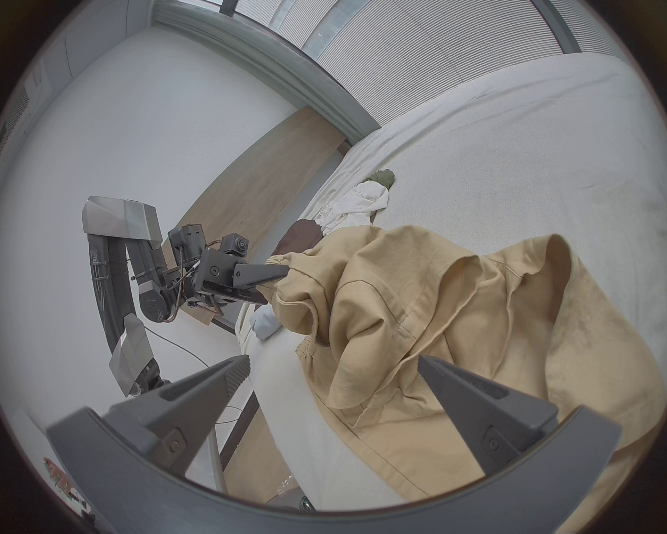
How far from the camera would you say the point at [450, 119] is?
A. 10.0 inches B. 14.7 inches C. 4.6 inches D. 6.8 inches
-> B.
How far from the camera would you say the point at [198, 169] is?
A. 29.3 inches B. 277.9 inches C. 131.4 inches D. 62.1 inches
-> A.
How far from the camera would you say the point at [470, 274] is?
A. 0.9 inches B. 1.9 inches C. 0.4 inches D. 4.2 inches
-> D.
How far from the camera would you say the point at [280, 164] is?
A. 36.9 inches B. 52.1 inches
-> A.
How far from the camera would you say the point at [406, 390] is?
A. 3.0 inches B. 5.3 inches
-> B.
